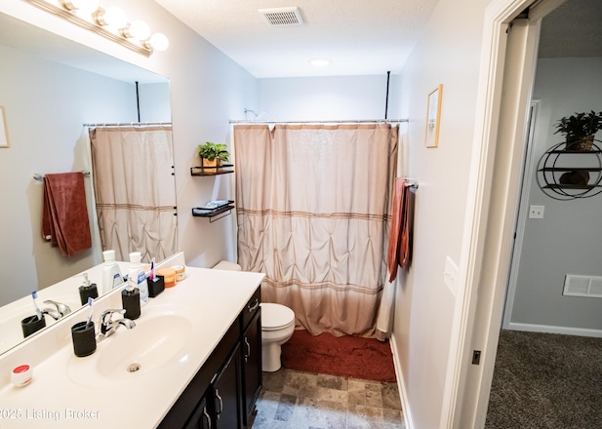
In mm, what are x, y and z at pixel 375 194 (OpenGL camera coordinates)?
(614, 167, -2531)

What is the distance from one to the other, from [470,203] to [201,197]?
71.3 inches

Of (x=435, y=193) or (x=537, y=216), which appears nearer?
(x=435, y=193)

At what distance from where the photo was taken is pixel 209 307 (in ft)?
4.95

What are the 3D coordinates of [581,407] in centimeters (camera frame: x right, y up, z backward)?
(180, -124, -200)

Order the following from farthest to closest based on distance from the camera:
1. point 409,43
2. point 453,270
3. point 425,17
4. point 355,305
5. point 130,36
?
point 355,305
point 409,43
point 425,17
point 130,36
point 453,270

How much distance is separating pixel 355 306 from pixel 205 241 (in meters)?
1.44

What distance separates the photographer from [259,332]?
194 cm

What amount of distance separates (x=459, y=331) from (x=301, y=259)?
1744mm

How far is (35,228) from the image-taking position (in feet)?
3.73

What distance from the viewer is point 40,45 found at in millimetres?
1122

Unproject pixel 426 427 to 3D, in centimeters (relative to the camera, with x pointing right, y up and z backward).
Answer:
(62, -106, -153)

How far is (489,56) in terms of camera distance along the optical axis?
934mm

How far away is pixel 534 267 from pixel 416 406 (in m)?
1.77

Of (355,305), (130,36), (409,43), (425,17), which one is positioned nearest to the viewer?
(130,36)

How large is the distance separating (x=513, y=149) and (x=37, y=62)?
66.1 inches

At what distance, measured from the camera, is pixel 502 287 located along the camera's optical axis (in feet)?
3.40

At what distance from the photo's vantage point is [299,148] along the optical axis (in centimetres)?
258

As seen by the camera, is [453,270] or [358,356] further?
[358,356]

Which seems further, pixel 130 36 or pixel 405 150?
pixel 405 150

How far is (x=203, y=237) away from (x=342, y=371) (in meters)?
1.49

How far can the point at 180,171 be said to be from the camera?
78.0 inches

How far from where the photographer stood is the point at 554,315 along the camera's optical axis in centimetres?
275
